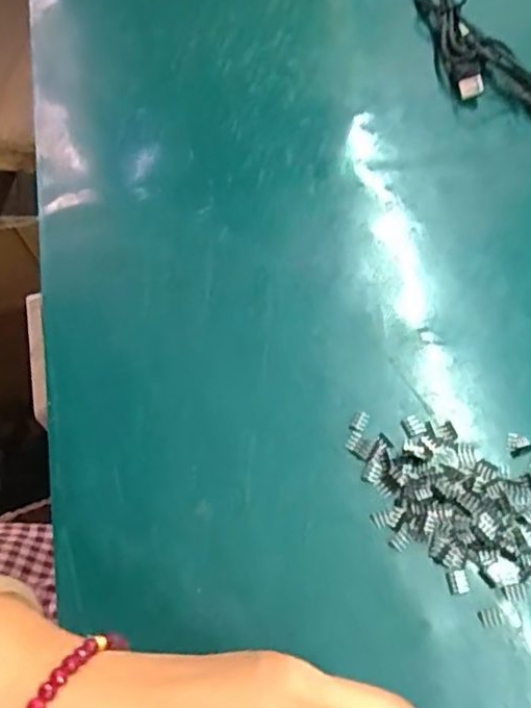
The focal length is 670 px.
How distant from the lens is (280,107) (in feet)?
1.443

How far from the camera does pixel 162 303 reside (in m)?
0.371

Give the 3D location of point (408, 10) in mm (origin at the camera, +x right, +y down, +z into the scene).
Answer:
(95, -226, 486)

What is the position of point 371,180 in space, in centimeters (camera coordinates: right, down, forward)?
(6.1, -9.9, 41.3)

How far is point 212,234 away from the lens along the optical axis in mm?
392

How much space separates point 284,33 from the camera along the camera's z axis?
47.0cm

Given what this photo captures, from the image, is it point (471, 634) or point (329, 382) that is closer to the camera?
point (471, 634)

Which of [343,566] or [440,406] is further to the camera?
[440,406]

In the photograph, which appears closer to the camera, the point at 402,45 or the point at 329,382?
the point at 329,382

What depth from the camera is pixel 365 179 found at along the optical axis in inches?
16.26

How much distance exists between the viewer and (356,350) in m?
0.366

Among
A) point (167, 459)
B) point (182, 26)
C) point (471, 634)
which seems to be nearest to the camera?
point (471, 634)

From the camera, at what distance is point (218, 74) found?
447mm

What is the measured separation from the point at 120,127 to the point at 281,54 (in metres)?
0.123

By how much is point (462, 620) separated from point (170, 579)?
5.35 inches

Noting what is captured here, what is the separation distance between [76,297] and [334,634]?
22.3 cm

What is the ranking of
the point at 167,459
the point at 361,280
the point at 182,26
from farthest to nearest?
the point at 182,26 → the point at 361,280 → the point at 167,459

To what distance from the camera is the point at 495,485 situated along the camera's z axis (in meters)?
0.325

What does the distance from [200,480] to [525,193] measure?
0.838 feet

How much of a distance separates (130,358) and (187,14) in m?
0.261

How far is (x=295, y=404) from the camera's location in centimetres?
35.0

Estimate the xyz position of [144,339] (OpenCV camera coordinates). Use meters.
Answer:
(-0.066, -0.006, 0.361)

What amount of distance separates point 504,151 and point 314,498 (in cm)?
25.0
